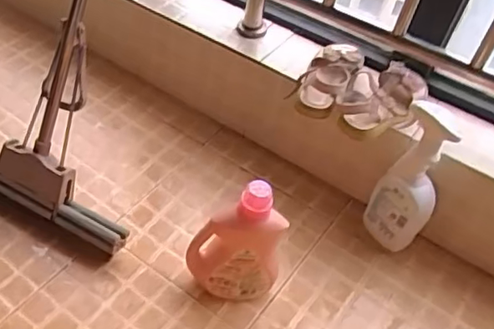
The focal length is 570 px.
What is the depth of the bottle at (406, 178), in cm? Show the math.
Opposite edges: (444, 109), (382, 246)
Physical size ≈ 26.2 cm
Apparent size = √((444 − 382)² + (246 − 109)²) = 150 px
Distance from the camera = focal length × physical size ÷ apparent size = 570 × 26.2 ÷ 150 = 99.6 cm
